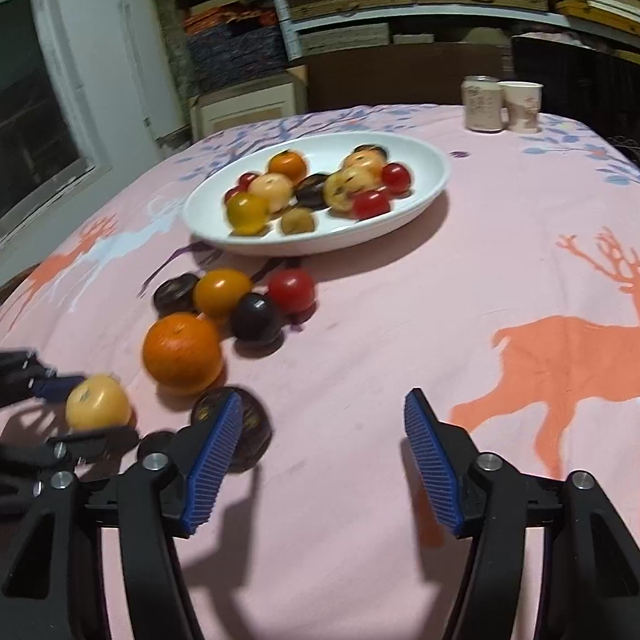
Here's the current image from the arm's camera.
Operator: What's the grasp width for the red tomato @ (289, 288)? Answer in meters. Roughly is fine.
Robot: around 0.03 m
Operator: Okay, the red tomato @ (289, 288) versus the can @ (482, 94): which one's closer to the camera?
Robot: the red tomato
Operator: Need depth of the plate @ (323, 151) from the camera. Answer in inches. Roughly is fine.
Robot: around 16 in
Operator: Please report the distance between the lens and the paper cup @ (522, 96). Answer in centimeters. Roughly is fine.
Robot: around 38 cm
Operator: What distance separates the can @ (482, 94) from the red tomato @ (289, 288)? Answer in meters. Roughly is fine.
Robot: around 0.45 m
